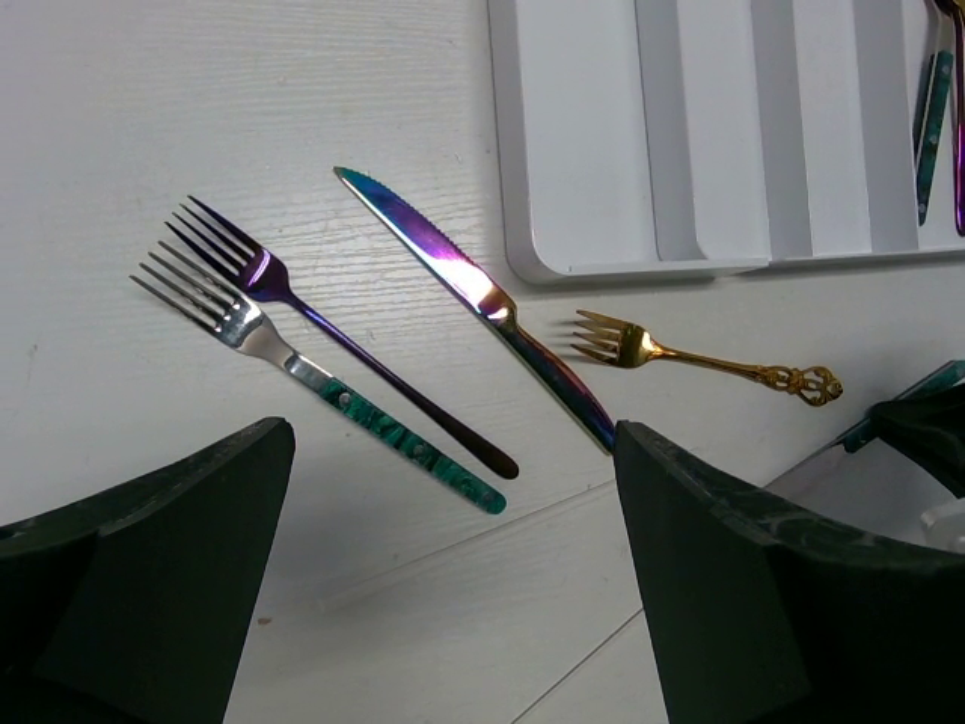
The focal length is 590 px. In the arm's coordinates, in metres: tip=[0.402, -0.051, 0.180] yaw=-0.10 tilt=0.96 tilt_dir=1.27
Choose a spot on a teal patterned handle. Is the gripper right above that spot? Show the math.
Teal patterned handle: at (336, 392)
Going straight down, the gripper lands at: (379, 414)
Offset right in the image: about -0.021 m
Offset up in the image: about 0.011 m
Image right, in the arm's axes = (cos(yaw), sin(yaw)) = (cos(-0.10), sin(-0.10)) = (0.995, -0.100)
Image up, in the arm's axes = (-sin(yaw), cos(yaw)) = (0.100, 0.995)
Move = offset right * image right + offset up * image up = -0.021 * (0.995, -0.100) + 0.011 * (0.100, 0.995) = (-0.020, 0.013) m
Target = tip + move = (0.402, -0.051) + (-0.020, 0.013) = (0.382, -0.038) m
Length of the move = sqrt((-0.020)^2 + 0.013^2) = 0.024 m
Lined up (within 0.02 m)? 0.024 >= 0.02, so no
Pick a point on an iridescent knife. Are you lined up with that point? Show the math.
Iridescent knife: at (427, 242)
Going straight down, the gripper lands at: (379, 414)
Offset right in the image: about 0.025 m
Offset up in the image: about 0.091 m
Image right, in the arm's axes = (cos(yaw), sin(yaw)) = (cos(-0.10), sin(-0.10)) = (0.995, -0.100)
Image up, in the arm's axes = (-sin(yaw), cos(yaw)) = (0.100, 0.995)
Move = offset right * image right + offset up * image up = 0.025 * (0.995, -0.100) + 0.091 * (0.100, 0.995) = (0.034, 0.088) m
Target = tip + move = (0.402, -0.051) + (0.034, 0.088) = (0.436, 0.037) m
Length of the move = sqrt(0.034^2 + 0.088^2) = 0.094 m
Lined up (within 0.02 m)? 0.094 >= 0.02, so no
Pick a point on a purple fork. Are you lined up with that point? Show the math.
Purple fork: at (260, 275)
Going straight down, the gripper lands at: (379, 414)
Offset right in the image: about -0.059 m
Offset up in the image: about 0.069 m
Image right, in the arm's axes = (cos(yaw), sin(yaw)) = (cos(-0.10), sin(-0.10)) = (0.995, -0.100)
Image up, in the arm's axes = (-sin(yaw), cos(yaw)) = (0.100, 0.995)
Move = offset right * image right + offset up * image up = -0.059 * (0.995, -0.100) + 0.069 * (0.100, 0.995) = (-0.052, 0.075) m
Target = tip + move = (0.402, -0.051) + (-0.052, 0.075) = (0.350, 0.024) m
Length of the move = sqrt((-0.052)^2 + 0.075^2) = 0.091 m
Lined up (within 0.02 m)? 0.091 >= 0.02, so no
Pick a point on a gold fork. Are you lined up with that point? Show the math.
Gold fork: at (621, 343)
Going straight down, the gripper lands at: (379, 414)
Offset right in the image: about 0.139 m
Offset up in the image: about 0.041 m
Image right, in the arm's axes = (cos(yaw), sin(yaw)) = (cos(-0.10), sin(-0.10)) = (0.995, -0.100)
Image up, in the arm's axes = (-sin(yaw), cos(yaw)) = (0.100, 0.995)
Move = offset right * image right + offset up * image up = 0.139 * (0.995, -0.100) + 0.041 * (0.100, 0.995) = (0.142, 0.027) m
Target = tip + move = (0.402, -0.051) + (0.142, 0.027) = (0.544, -0.024) m
Length of the move = sqrt(0.142^2 + 0.027^2) = 0.145 m
Lined up (within 0.02 m)? 0.145 >= 0.02, so no
